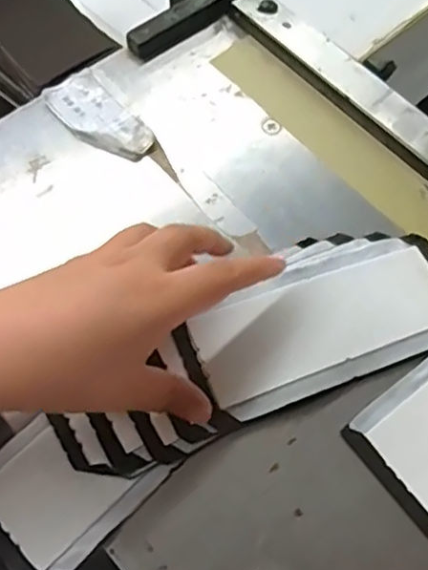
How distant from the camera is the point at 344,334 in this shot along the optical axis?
35.6cm

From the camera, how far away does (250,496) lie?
0.327 meters

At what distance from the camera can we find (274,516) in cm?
32.3

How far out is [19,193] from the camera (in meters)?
0.406

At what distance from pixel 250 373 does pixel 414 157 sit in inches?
7.27

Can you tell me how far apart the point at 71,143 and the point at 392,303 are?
221mm

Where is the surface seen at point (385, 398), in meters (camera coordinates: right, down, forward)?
(0.092, 0.061, 0.348)

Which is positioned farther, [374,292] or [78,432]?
[374,292]

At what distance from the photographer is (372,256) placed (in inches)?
15.16

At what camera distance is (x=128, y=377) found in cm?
30.1

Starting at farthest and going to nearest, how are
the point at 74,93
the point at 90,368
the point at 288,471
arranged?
the point at 74,93 > the point at 288,471 > the point at 90,368

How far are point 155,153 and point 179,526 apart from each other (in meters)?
0.226

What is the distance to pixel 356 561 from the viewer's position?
313 mm

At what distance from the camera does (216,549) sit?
0.317 metres

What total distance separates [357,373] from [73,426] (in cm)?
15.1

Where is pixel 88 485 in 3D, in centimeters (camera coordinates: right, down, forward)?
(-6.2, 9.9, 32.7)

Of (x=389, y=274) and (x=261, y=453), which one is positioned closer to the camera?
(x=261, y=453)

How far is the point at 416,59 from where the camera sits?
0.717 metres

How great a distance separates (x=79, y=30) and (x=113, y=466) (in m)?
0.446

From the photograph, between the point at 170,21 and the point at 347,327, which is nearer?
the point at 347,327

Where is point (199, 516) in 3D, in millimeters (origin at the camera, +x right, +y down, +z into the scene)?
(-7, 114, 324)

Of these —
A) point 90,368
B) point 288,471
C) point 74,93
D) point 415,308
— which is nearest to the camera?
point 90,368

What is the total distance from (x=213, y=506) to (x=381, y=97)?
280mm
